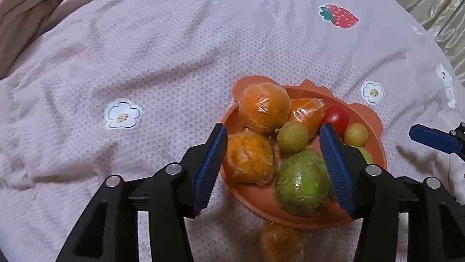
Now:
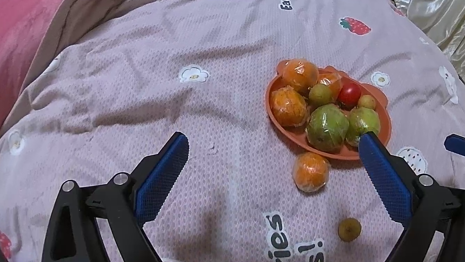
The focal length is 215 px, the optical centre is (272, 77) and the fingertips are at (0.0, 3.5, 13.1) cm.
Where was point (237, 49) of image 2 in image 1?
[177, 70]
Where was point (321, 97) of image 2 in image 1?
[294, 145]
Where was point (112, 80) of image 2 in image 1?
[34, 131]
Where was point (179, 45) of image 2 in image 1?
[104, 70]
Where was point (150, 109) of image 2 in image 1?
[77, 169]
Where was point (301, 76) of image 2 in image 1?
[264, 114]
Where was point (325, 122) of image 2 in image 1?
[299, 187]
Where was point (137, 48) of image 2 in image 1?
[61, 78]
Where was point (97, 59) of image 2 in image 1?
[21, 98]
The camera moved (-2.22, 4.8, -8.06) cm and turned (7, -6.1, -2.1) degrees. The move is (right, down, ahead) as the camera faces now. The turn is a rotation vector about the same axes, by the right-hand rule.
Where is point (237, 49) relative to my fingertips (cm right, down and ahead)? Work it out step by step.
Match in image 1: (177, 70)
Lens distortion: small
Corrected for the turn = (177, 70) rotated by (-7, 6.1, 2.1) degrees = (203, 93)
Shift in y = 93 - 49 = 44 px
Pixels from centre = 93 - 77 = 16 px
Depth = (focal length * move down - pixels from centre * move ahead) / shift = (215 * 4.8 - 16 * (-8.06)) / 44 = (1032 - (-128.96)) / 44 = 1160.96 / 44 = 26.4 cm
Right of the camera = (x - centre x) * depth / focal length = (237 - 272) * 26.4 / 215 = -4.3 cm
Down from the camera = (y - centre y) * depth / focal length = (49 - 77) * 26.4 / 215 = -3.4 cm
Offset = (right, down, depth) - fingertips = (-4.3, -3.4, 26.4) - (0.0, 3.5, 13.1) = (-4.3, -6.9, 13.3) cm
Between the fingers? no
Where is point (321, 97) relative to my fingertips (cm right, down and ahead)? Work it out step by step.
Match in image 1: (294, 145)
Lens distortion: small
Corrected for the turn = (294, 145) rotated by (-7, 6.1, 2.1) degrees = (316, 178)
Shift in y = 178 - 97 = 81 px
Pixels from centre = 178 - 77 = 101 px
Depth = (focal length * move down - pixels from centre * move ahead) / shift = (215 * 4.8 - 101 * (-8.06)) / 81 = (1032 - (-814.06)) / 81 = 1846.06 / 81 = 22.8 cm
Right of the camera ~ 5.4 cm
Down from the camera ~ 2.1 cm
Offset = (right, down, depth) - fingertips = (5.4, 2.1, 22.8) - (0.0, 3.5, 13.1) = (5.4, -1.4, 9.7) cm
Between the fingers? no
